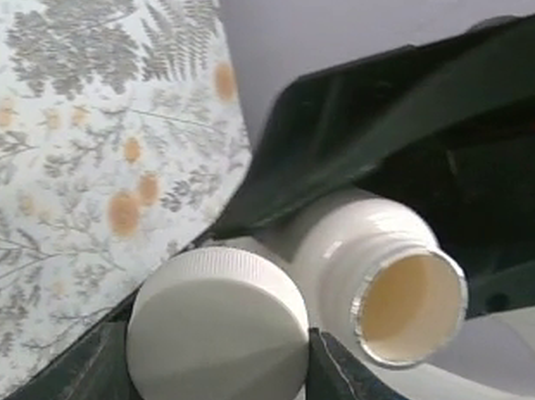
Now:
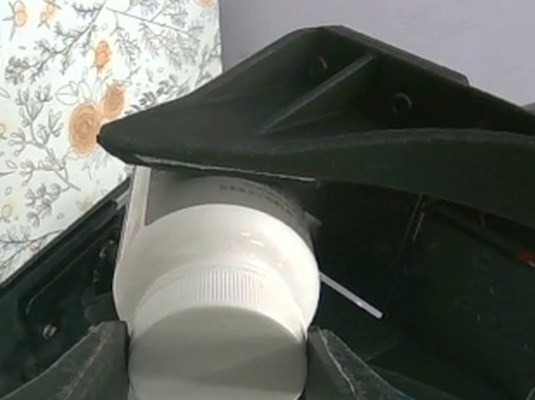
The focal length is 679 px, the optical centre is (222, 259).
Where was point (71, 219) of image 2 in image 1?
[119, 298]
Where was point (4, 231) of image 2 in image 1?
[56, 308]
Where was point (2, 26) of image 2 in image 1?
[38, 130]
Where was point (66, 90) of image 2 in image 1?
[102, 181]
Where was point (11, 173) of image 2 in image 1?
[57, 255]
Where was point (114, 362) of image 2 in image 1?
on the gripper
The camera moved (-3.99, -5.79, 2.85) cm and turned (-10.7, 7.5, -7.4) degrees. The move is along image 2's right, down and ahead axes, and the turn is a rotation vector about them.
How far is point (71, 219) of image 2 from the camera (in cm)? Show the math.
Same point in image 1: (119, 298)
Lens distortion: small
With the camera's turn undone = (119, 298) rotated by (10.7, -7.5, 7.4) degrees = (28, 150)
Shift in y = 150 - 219 = -69 px
Pixels from centre = 150 - 259 = -109 px
Depth = (focal length × move down - pixels from centre × move ahead) / shift = (679 × (-5.79) - (-109) × 2.85) / (-69) = (-3931.41 - (-310.65)) / (-69) = -3620.76 / (-69) = 52.5 cm
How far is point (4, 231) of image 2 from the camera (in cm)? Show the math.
Same point in image 1: (56, 308)
Lens distortion: small
With the camera's turn undone = (56, 308) rotated by (10.7, -7.5, 7.4) degrees = (-40, 151)
Shift in y = 151 - 231 = -80 px
Pixels from centre = 151 - 259 = -108 px
Depth = (focal length × move down - pixels from centre × move ahead) / shift = (679 × (-5.79) - (-108) × 2.85) / (-80) = (-3931.41 - (-307.8)) / (-80) = -3623.61 / (-80) = 45.3 cm
